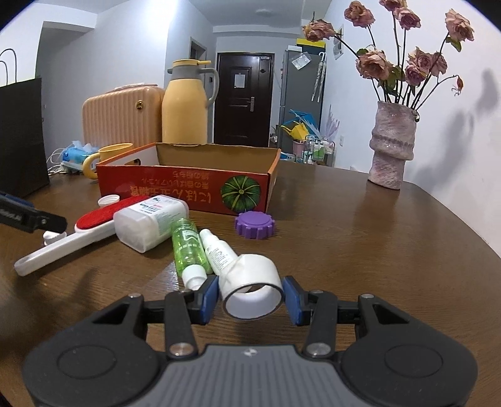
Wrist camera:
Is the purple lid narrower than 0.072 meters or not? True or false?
True

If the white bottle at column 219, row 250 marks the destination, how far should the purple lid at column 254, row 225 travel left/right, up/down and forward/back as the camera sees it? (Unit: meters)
Left 0.035 meters, down 0.025 meters, back 0.074 meters

